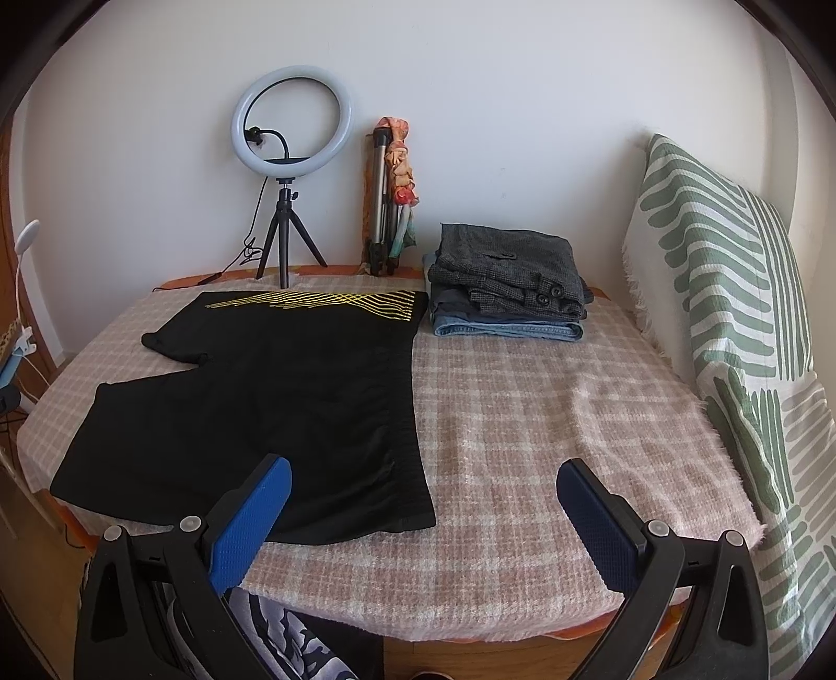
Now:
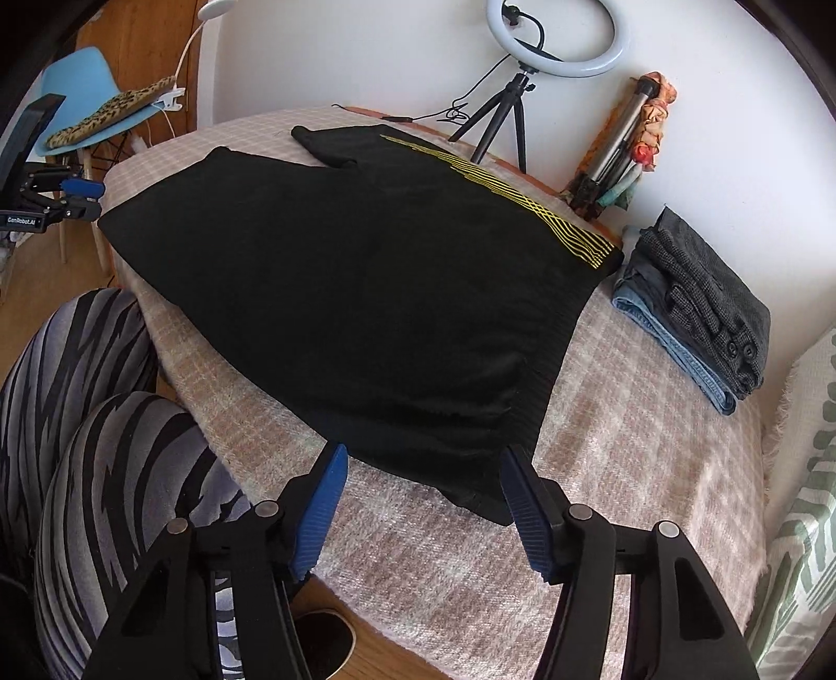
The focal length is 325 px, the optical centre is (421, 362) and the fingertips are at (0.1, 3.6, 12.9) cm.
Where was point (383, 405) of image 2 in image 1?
[325, 507]
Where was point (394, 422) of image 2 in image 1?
[336, 512]
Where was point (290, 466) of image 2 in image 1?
[301, 571]
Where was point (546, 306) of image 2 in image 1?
[383, 381]
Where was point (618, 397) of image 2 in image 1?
[470, 401]
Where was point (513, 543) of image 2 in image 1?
[451, 531]
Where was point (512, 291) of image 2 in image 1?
[356, 387]
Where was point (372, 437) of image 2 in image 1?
[332, 527]
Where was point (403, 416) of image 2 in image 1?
[338, 506]
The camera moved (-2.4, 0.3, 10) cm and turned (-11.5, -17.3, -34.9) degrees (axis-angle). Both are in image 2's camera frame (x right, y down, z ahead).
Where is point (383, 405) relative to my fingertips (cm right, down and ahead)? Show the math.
Same point in image 1: (325, 507)
Lens distortion: too large to triangulate
Estimated depth ≈ 15.9 cm
Right of the camera = (x - centre x) · depth / focal length = (383 - 421) · 15.9 / 325 = -1.9 cm
Down from the camera = (y - centre y) · depth / focal length = (405 - 362) · 15.9 / 325 = 2.1 cm
From the fingertips = (right, down, depth) - fingertips = (-1.9, 2.1, 15.9) - (0.1, 3.6, 12.9) = (-2.0, -1.5, 3.0) cm
Between the fingers? no
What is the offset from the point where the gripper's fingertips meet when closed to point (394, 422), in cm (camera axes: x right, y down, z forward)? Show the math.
Same point in image 1: (336, 512)
Lens distortion: too large to triangulate
Estimated depth ≈ 15.5 cm
Right of the camera = (x - centre x) · depth / focal length = (394 - 421) · 15.5 / 325 = -1.3 cm
Down from the camera = (y - centre y) · depth / focal length = (422 - 362) · 15.5 / 325 = 2.9 cm
From the fingertips = (right, down, depth) - fingertips = (-1.3, 2.9, 15.5) - (0.1, 3.6, 12.9) = (-1.4, -0.7, 2.6) cm
Between the fingers? no
